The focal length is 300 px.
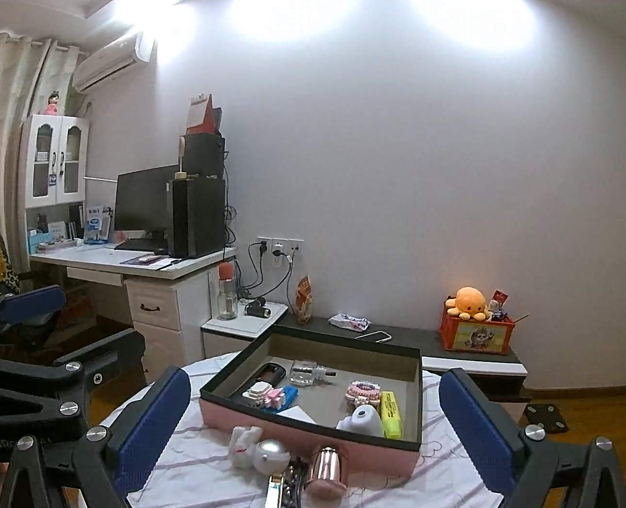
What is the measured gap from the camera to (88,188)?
181.2cm

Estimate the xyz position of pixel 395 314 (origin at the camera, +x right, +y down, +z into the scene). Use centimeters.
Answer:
(40.5, 29.3, 140.4)

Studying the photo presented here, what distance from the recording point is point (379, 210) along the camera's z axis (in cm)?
134.5

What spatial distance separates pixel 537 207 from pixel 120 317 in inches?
109.55

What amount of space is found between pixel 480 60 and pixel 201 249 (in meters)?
1.671

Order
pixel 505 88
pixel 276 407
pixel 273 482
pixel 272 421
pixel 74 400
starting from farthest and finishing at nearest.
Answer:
pixel 505 88 → pixel 276 407 → pixel 272 421 → pixel 273 482 → pixel 74 400

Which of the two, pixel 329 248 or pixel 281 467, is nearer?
pixel 281 467

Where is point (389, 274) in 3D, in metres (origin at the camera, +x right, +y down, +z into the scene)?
(0.360, 0.095, 1.381)

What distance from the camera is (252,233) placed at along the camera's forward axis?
1513mm

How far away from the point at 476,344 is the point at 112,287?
7.743ft

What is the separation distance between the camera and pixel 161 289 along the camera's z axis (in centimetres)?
106.2

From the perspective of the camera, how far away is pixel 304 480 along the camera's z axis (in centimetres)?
25.1

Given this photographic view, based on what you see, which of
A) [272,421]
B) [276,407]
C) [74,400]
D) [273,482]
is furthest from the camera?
[276,407]

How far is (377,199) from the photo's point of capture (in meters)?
1.340

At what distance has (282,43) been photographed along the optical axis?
1309 millimetres

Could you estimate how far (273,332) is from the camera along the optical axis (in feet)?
1.741

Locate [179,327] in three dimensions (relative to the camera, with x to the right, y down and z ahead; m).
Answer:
(-0.537, 0.286, 1.085)

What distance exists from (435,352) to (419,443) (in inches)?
39.61

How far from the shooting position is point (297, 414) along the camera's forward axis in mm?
336

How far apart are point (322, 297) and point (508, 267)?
3.143 ft

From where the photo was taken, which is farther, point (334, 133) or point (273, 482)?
point (334, 133)

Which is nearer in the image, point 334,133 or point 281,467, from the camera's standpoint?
point 281,467

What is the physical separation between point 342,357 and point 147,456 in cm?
45.7
